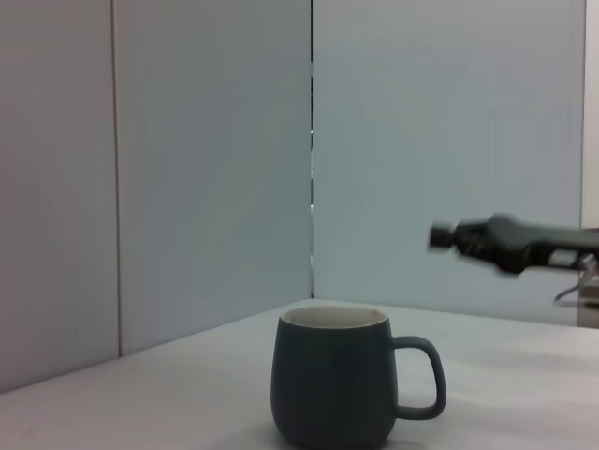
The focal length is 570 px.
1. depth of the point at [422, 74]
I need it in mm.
Somewhere near 826 millimetres.
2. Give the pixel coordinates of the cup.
[332, 389]
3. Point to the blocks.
I don't see the blocks anywhere in the frame.
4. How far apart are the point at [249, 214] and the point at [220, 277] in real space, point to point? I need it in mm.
Just about 101 millimetres.
